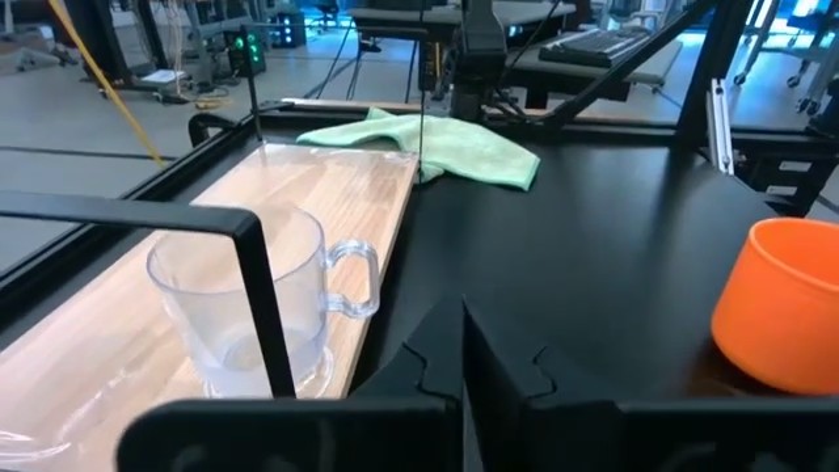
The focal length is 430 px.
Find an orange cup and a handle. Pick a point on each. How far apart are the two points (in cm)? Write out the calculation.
Orange cup: pixel (776, 314), depth ≈ 25.1 cm
Handle: pixel (350, 247), depth ≈ 19.3 cm
Offset in the image plane ≈ 24.8 cm
Depth offset = 25.1 - 19.3 = 5.8 cm
Total distance = √(offset in the image plane² + depth offset²) = √(24.8² + 5.8²) = 25.5 cm
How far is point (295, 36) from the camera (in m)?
4.653
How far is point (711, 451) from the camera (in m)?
0.036
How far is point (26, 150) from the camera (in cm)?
270.5
